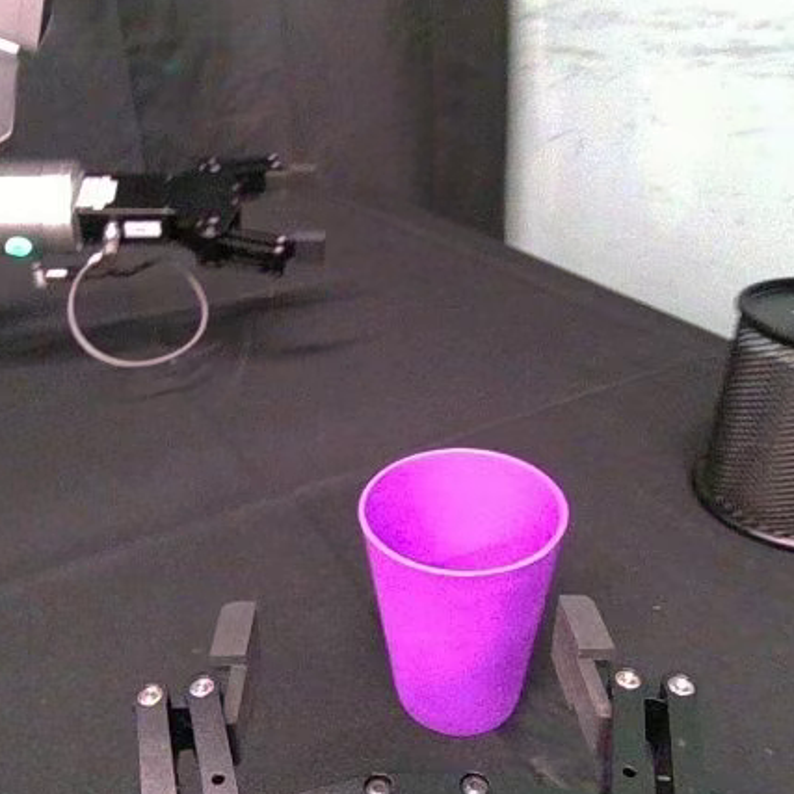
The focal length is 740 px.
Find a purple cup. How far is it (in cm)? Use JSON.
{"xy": [463, 525], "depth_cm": 26.9}
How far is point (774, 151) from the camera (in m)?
0.73
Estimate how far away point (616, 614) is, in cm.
29.5
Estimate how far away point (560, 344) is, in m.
0.52
